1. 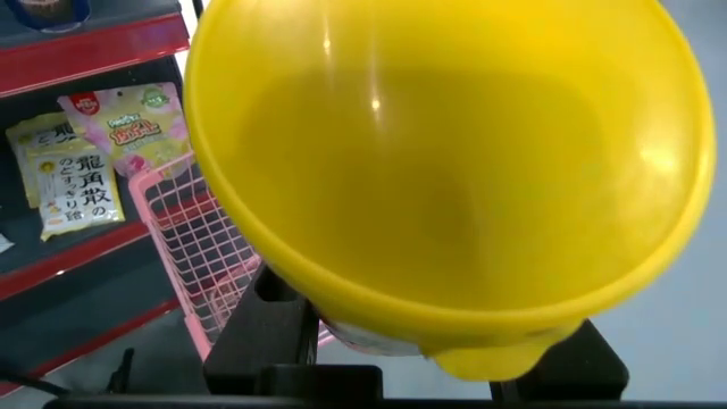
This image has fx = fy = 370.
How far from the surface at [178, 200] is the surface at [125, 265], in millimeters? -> Somewhere around 456mm.
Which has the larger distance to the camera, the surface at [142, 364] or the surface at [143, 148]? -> I'd go with the surface at [142, 364].
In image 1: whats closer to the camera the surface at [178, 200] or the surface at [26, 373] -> The surface at [178, 200] is nearer the lens.
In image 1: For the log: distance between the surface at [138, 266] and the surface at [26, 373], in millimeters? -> About 336mm, straight-line.
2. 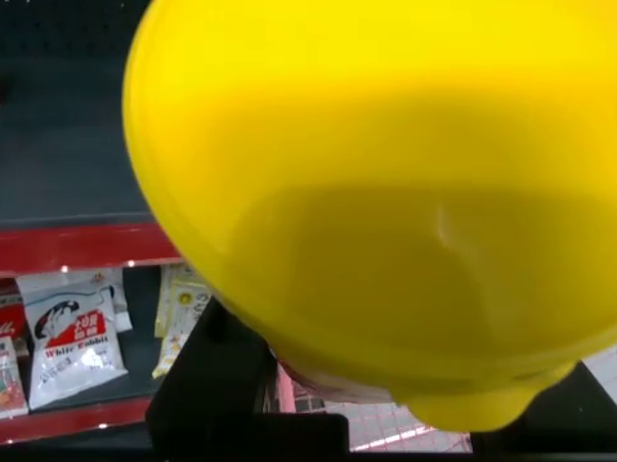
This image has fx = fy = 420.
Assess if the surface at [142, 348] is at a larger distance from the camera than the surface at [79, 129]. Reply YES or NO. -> YES
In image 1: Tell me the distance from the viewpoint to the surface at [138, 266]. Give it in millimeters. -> The camera is 1046mm from the surface at [138, 266].
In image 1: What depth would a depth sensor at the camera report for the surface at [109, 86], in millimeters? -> Around 610mm.
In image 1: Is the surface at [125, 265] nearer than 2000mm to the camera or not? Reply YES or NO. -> YES
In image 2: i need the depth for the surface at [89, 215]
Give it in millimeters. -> It's 367mm away.
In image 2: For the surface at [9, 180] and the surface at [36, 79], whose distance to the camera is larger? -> The surface at [36, 79].
